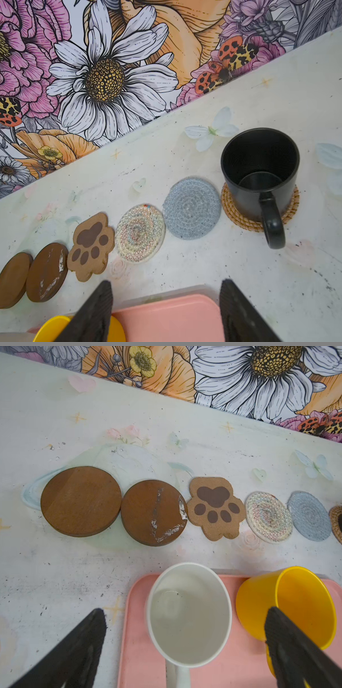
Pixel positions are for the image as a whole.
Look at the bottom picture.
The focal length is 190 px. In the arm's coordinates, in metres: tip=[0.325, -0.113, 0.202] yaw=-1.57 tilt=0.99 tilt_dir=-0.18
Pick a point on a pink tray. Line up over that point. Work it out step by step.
Pink tray: at (138, 657)
Going straight down, the gripper lands at: (147, 624)
Offset right in the image: about -0.007 m
Offset up in the image: about -0.033 m
Image right, in the arm's axes = (cos(yaw), sin(yaw)) = (cos(-1.57), sin(-1.57)) = (0.001, -1.000)
Image up, in the arm's axes = (-sin(yaw), cos(yaw)) = (1.000, 0.001)
Move = offset right * image right + offset up * image up = -0.007 * (0.001, -1.000) + (-0.033) * (1.000, 0.001) = (-0.033, 0.007) m
Target = tip + move = (0.325, -0.113) + (-0.033, 0.007) = (0.292, -0.106) m
Length of the move = sqrt((-0.033)^2 + 0.007^2) = 0.034 m
Already lined up (within 0.02 m)? 0.034 >= 0.02, so no
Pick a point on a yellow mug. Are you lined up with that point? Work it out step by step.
Yellow mug: at (302, 597)
Going straight down, the gripper lands at: (147, 624)
Offset right in the image: about 0.196 m
Offset up in the image: about 0.027 m
Image right, in the arm's axes = (cos(yaw), sin(yaw)) = (cos(-1.57), sin(-1.57)) = (0.001, -1.000)
Image up, in the arm's axes = (-sin(yaw), cos(yaw)) = (1.000, 0.001)
Move = offset right * image right + offset up * image up = 0.196 * (0.001, -1.000) + 0.027 * (1.000, 0.001) = (0.027, -0.196) m
Target = tip + move = (0.325, -0.113) + (0.027, -0.196) = (0.352, -0.309) m
Length of the move = sqrt(0.027^2 + (-0.196)^2) = 0.198 m
Lined up (within 0.02 m)? 0.198 >= 0.02, so no
